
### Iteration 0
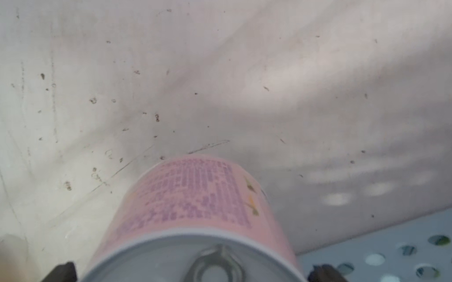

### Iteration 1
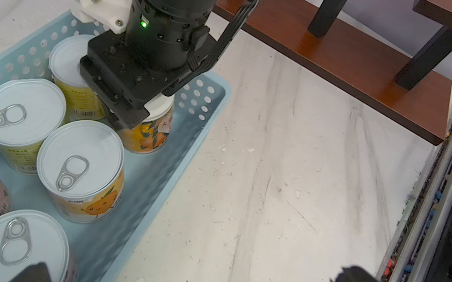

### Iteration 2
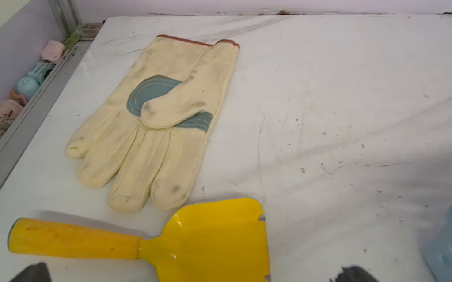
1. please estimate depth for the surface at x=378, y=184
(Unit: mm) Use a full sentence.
The distance from the camera to the surface at x=378, y=184 is 284 mm.
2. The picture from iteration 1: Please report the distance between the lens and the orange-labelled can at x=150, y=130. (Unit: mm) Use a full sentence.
The orange-labelled can at x=150, y=130 lies at roughly 309 mm from the camera.
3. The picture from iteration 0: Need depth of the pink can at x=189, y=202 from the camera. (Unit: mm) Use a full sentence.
In camera coordinates, the pink can at x=189, y=202 has a depth of 89 mm.
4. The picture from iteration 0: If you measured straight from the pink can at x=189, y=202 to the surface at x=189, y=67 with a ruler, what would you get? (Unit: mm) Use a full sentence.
distance from the pink can at x=189, y=202 to the surface at x=189, y=67 is roughly 83 mm
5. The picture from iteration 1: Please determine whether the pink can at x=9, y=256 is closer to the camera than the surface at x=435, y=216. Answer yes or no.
Yes.
